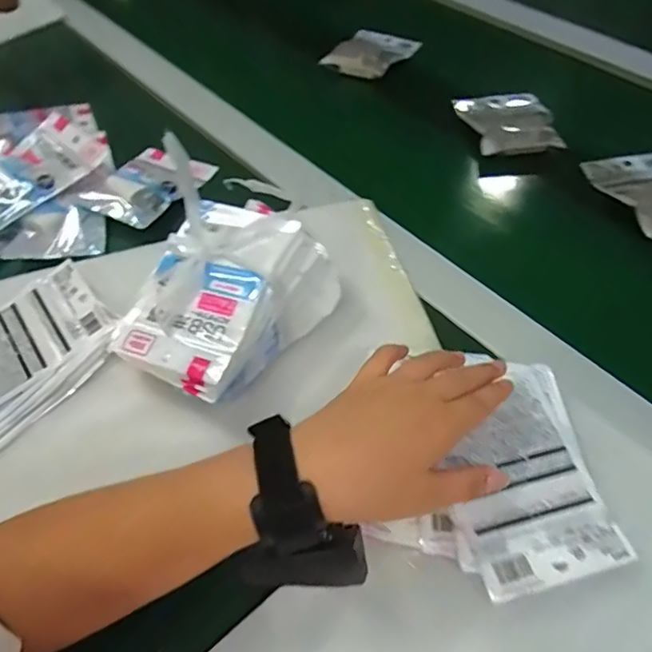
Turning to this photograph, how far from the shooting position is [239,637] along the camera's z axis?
0.326 metres

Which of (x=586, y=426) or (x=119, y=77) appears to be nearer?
(x=586, y=426)

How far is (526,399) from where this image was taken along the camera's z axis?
39.0 cm

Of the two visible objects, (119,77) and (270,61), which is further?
(270,61)

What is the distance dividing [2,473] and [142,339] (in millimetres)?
139

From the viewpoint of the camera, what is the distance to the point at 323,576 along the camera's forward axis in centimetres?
30.7

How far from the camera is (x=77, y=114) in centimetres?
69.8

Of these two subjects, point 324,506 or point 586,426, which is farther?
point 586,426

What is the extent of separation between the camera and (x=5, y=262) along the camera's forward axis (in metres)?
0.528

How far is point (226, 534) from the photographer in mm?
293

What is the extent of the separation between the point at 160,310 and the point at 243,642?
23.6 centimetres

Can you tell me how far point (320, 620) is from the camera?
0.326 metres

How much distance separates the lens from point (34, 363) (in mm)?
444

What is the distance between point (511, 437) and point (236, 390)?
207mm

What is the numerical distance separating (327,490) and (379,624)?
108 millimetres

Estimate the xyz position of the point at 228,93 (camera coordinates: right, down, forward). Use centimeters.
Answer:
(-23.4, -56.0, 129.1)

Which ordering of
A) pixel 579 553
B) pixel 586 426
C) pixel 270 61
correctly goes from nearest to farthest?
pixel 579 553
pixel 586 426
pixel 270 61

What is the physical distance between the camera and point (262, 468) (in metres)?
0.282

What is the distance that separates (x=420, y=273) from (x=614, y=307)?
265 mm

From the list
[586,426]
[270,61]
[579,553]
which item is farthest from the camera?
[270,61]

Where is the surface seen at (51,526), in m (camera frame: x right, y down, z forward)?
(-0.153, 0.112, 0.298)

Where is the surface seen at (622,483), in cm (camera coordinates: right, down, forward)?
(20.4, 10.9, 36.8)

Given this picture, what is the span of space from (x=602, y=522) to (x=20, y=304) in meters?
0.486
